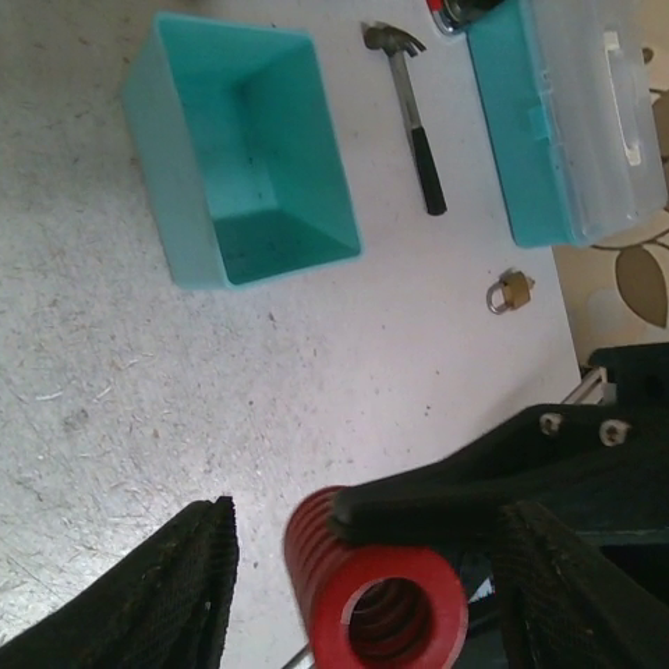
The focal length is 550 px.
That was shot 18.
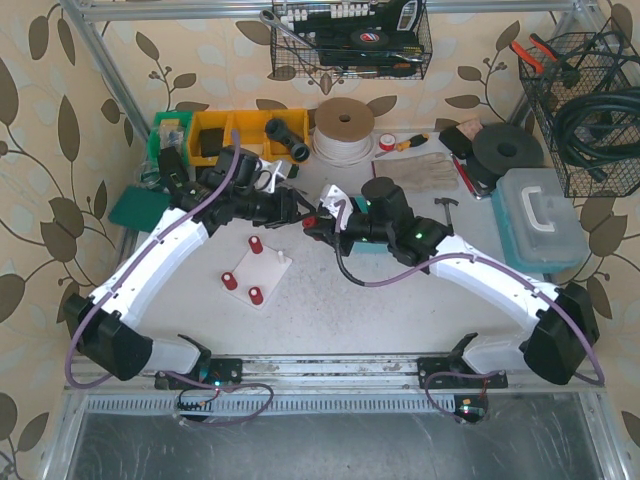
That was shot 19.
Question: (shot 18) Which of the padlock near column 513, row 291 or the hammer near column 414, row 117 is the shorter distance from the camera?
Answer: the hammer

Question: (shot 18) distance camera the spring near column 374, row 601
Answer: 108 mm

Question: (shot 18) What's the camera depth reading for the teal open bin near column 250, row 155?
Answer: 382 mm

